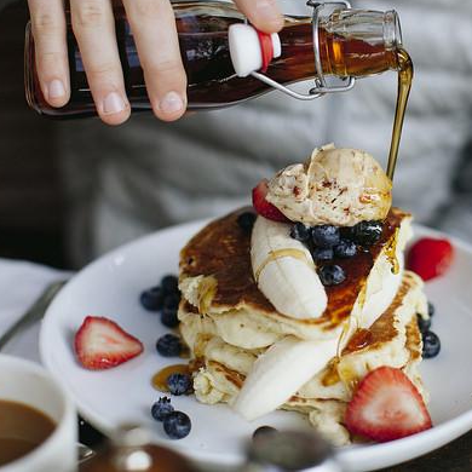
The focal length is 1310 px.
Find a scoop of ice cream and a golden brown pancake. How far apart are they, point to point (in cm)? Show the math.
Scoop of ice cream: at (332, 188), depth ≈ 67.9 cm
Golden brown pancake: at (239, 274), depth ≈ 69.7 cm
Gap across the image ≈ 6.7 cm
Depth gap = 69.7 - 67.9 = 1.8 cm
Straight-line distance = √(gap across the image² + depth gap²) = √(6.7² + 1.8²) = 6.9 cm
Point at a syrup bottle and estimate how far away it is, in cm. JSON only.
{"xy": [228, 57], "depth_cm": 67.7}
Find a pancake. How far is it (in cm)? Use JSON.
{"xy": [334, 375], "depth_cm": 66.1}
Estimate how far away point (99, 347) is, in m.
0.694
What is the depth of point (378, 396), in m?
0.636
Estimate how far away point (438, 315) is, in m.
0.757
